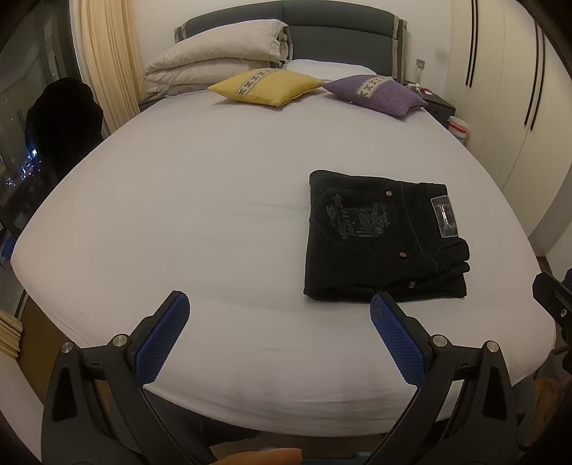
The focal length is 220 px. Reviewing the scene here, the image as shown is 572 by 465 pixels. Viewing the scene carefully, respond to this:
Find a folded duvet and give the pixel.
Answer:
(218, 59)

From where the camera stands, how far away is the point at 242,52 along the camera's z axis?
1.20m

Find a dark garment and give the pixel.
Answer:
(64,122)

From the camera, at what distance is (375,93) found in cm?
78.3

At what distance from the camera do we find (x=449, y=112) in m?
1.44

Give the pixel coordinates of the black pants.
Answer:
(384, 238)

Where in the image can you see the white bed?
(179, 215)

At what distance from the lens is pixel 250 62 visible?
1.33 m

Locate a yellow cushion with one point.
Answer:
(265, 86)

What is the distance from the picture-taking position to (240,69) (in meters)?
1.36

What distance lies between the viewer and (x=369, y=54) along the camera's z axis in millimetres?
1753

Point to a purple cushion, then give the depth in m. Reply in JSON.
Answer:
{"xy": [375, 94], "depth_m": 0.783}
